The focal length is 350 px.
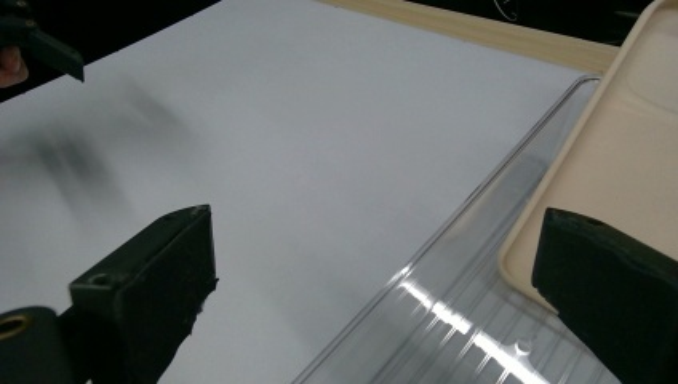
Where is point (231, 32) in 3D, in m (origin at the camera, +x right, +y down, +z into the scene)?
(-0.149, -0.221, 0.481)

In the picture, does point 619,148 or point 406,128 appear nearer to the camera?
point 619,148

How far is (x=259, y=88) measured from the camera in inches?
14.76

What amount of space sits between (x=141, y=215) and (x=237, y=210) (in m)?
0.085

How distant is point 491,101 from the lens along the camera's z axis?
30.0 cm

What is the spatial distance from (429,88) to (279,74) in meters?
0.167

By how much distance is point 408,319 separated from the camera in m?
0.196

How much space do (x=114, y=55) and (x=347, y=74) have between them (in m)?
0.373

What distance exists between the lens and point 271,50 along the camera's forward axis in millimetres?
427

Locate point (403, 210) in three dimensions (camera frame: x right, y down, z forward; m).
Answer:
(0.046, 0.013, 0.244)

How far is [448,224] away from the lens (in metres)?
0.224

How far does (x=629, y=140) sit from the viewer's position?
0.177m

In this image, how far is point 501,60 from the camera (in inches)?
13.21

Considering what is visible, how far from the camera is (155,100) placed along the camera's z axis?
0.399 metres

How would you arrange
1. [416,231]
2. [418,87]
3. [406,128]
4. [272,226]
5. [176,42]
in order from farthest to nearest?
1. [176,42]
2. [418,87]
3. [406,128]
4. [272,226]
5. [416,231]

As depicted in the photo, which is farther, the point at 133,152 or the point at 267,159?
the point at 133,152

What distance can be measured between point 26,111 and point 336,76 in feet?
1.312
